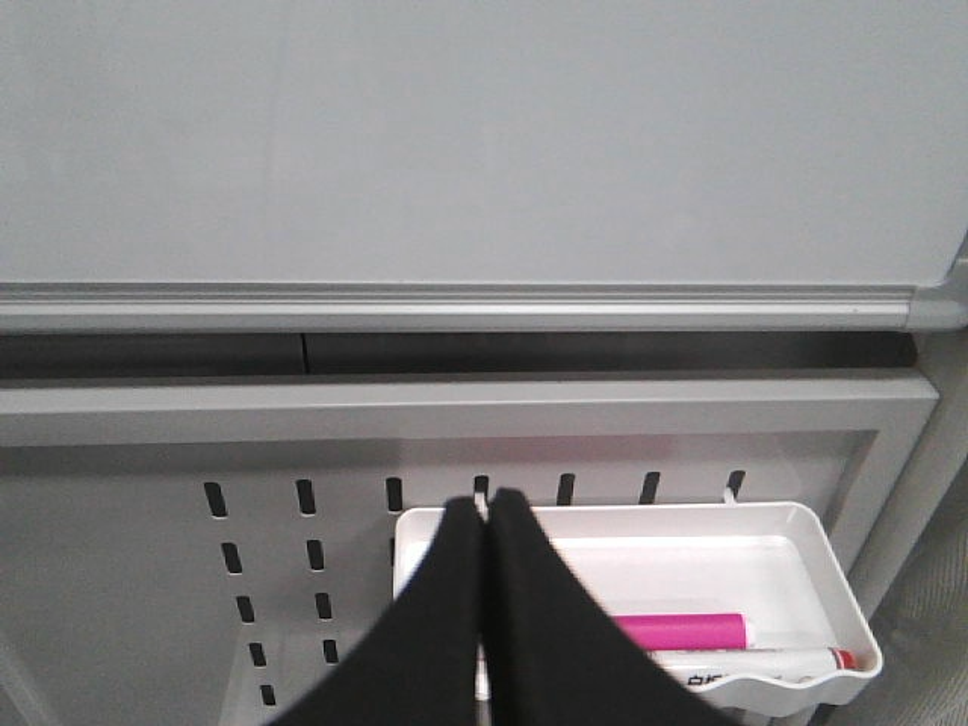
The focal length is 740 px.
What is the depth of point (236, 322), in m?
0.266
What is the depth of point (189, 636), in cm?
39.0
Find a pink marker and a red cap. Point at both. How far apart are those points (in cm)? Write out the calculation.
Pink marker: at (681, 629), depth ≈ 31.1 cm
Red cap: at (844, 660), depth ≈ 30.2 cm
Gap in the image plane ≈ 6.4 cm
Depth gap = 31.1 - 30.2 = 0.9 cm
Straight-line distance = sqrt(gap in the image plane^2 + depth gap^2) = sqrt(6.4^2 + 0.9^2) = 6.5 cm
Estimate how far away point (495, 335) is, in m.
0.287
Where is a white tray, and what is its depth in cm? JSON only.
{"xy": [605, 530], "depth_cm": 34.9}
